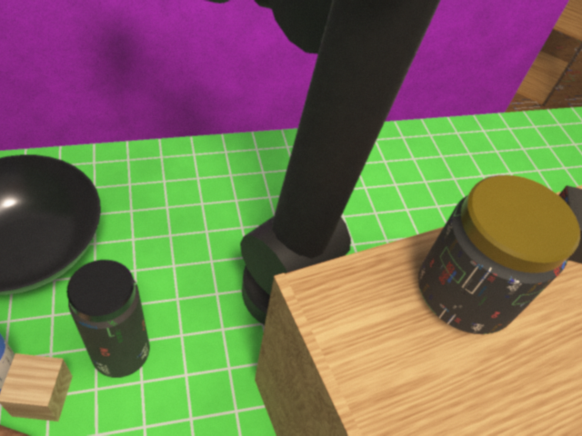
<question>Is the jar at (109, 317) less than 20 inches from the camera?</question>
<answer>Yes.</answer>
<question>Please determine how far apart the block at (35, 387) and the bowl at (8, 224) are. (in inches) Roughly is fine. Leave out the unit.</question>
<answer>9</answer>
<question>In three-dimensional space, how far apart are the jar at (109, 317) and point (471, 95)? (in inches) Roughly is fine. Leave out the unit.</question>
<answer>37</answer>
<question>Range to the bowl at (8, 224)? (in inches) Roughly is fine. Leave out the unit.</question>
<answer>24</answer>
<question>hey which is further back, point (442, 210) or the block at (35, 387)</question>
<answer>point (442, 210)</answer>
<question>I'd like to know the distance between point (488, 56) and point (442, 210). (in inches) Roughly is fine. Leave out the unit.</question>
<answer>19</answer>
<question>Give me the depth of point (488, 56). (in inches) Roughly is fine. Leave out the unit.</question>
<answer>41</answer>
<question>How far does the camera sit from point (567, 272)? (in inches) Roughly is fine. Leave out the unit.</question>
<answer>17</answer>
